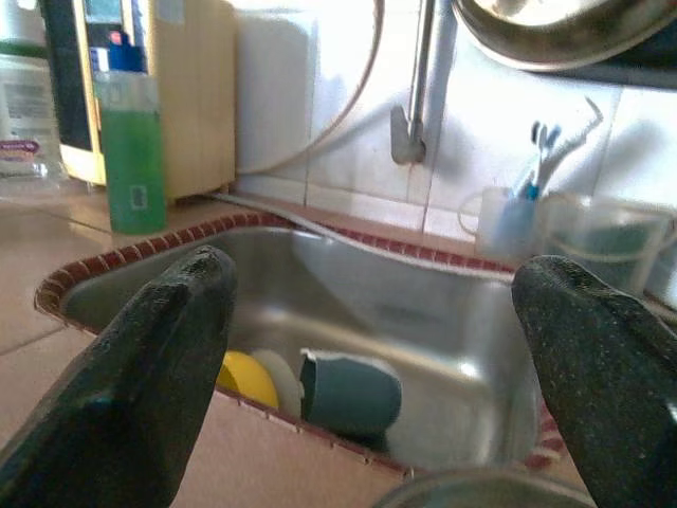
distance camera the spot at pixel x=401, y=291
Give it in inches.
20.5
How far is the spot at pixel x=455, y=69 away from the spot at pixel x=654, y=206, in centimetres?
26.8
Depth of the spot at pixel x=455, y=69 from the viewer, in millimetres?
514
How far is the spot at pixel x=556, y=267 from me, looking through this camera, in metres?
0.090
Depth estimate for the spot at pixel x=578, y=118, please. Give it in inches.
16.1
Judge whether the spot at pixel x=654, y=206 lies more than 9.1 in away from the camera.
yes
